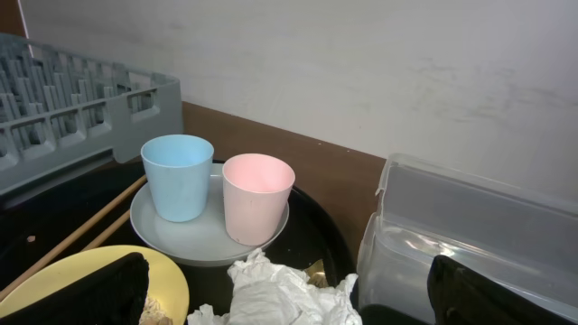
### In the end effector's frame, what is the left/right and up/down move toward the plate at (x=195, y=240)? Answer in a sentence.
The in-plane displacement from the gripper axis to the plate at (x=195, y=240) amounts to 10.4 centimetres to the left and 14.7 centimetres down.

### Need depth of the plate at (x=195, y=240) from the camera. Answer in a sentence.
The plate at (x=195, y=240) sits 33.0 centimetres from the camera.

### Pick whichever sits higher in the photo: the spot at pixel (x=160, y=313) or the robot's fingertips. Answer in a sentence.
In the photo, the robot's fingertips appear higher than the spot at pixel (x=160, y=313).

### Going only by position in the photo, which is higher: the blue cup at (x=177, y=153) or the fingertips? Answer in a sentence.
In the photo, the blue cup at (x=177, y=153) appears higher than the fingertips.

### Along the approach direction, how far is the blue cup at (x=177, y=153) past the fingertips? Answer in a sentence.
Measured along the approach axis, the fingertips are short of the blue cup at (x=177, y=153) by 25.3 centimetres.

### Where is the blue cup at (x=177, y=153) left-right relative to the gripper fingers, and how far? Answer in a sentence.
The side offset from the fingertips to the blue cup at (x=177, y=153) works out to 13.3 centimetres to the left.

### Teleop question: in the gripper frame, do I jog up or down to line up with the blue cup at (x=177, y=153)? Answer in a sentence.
For pointing at the blue cup at (x=177, y=153), the required vertical shift in the gripper's own frame is down.

